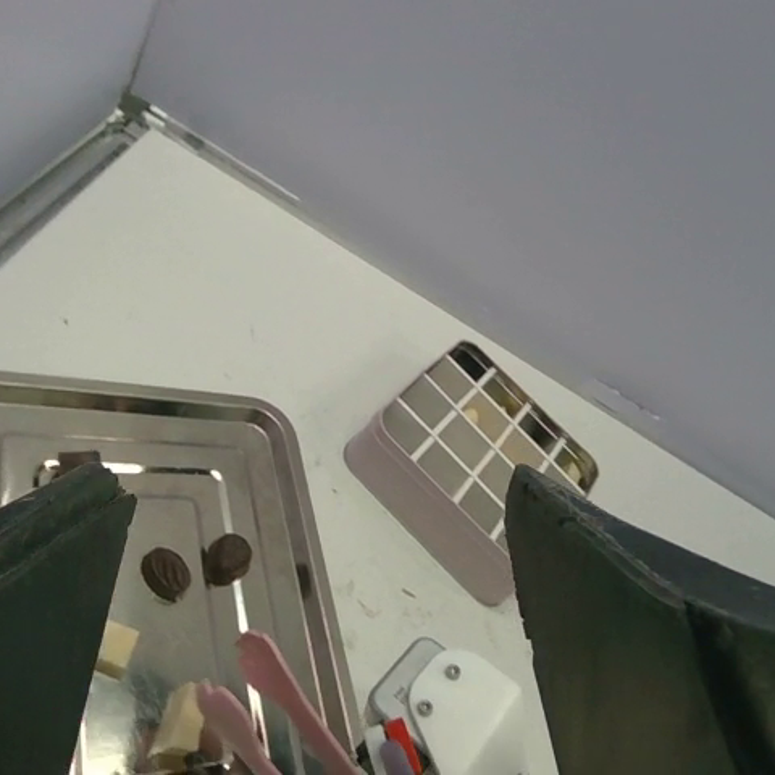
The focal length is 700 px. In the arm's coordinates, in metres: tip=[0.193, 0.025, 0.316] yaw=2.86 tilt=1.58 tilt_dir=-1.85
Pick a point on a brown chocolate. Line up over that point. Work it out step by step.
Brown chocolate: pixel (167, 573)
Going straight down, the gripper lands at: (42, 762)
Offset right in the picture: about 0.046 m
Offset up in the picture: about 0.111 m
Picture right, in the arm's axes = (cos(yaw), sin(yaw)) = (cos(2.86), sin(2.86)) = (-0.961, 0.278)
Picture up, in the arm's axes = (-sin(yaw), cos(yaw)) = (-0.278, -0.961)
Move = offset right * picture right + offset up * picture up = 0.046 * (-0.961, 0.278) + 0.111 * (-0.278, -0.961) = (-0.075, -0.094) m
Goal = tip + move = (0.193, 0.025) + (-0.075, -0.094) = (0.118, -0.069) m
Length of the move = sqrt((-0.075)^2 + (-0.094)^2) = 0.120 m
Lined up before moving (within 0.02 m)? 0.120 >= 0.02, so no
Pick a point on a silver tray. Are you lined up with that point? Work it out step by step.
Silver tray: pixel (201, 448)
Going straight down, the gripper lands at: (42, 762)
Offset right in the picture: about 0.059 m
Offset up in the picture: about 0.221 m
Picture right, in the arm's axes = (cos(yaw), sin(yaw)) = (cos(2.86), sin(2.86)) = (-0.961, 0.278)
Picture up, in the arm's axes = (-sin(yaw), cos(yaw)) = (-0.278, -0.961)
Move = offset right * picture right + offset up * picture up = 0.059 * (-0.961, 0.278) + 0.221 * (-0.278, -0.961) = (-0.118, -0.196) m
Goal = tip + move = (0.193, 0.025) + (-0.118, -0.196) = (0.075, -0.171) m
Length of the move = sqrt((-0.118)^2 + (-0.196)^2) = 0.229 m
Lined up (within 0.02 m)? 0.229 >= 0.02, so no
